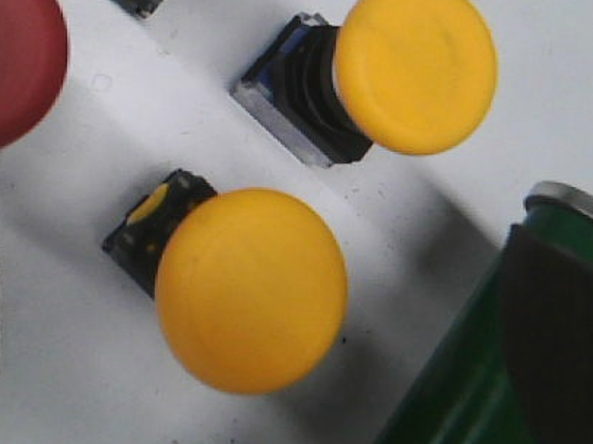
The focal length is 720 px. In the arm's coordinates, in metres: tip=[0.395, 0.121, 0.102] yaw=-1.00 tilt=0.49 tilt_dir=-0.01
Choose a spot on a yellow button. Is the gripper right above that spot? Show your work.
Yellow button: at (251, 282)
Spot straight below the gripper: (216, 308)
Error right in the image ≈ 0.007 m
Error up in the image ≈ 0.004 m
Image right, in the arm's axes = (cos(yaw), sin(yaw)) = (cos(-1.00), sin(-1.00)) = (0.540, -0.841)
Image up, in the arm's axes = (-sin(yaw), cos(yaw)) = (0.841, 0.540)
Move = error right · image right + error up · image up = 0.007 · (0.540, -0.841) + 0.004 · (0.841, 0.540) = (0.007, -0.004) m
New position = tip + move = (0.395, 0.121) + (0.007, -0.004) = (0.402, 0.117) m
Length of the move = √(0.007² + (-0.004)²) = 0.008 m
Lined up (within 0.02 m)? 0.008 < 0.02, so yes
